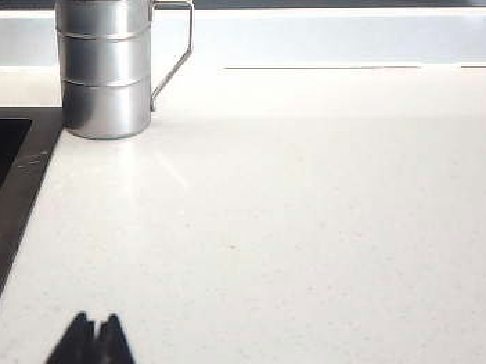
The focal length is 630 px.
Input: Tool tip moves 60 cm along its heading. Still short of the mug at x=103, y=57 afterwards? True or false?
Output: false
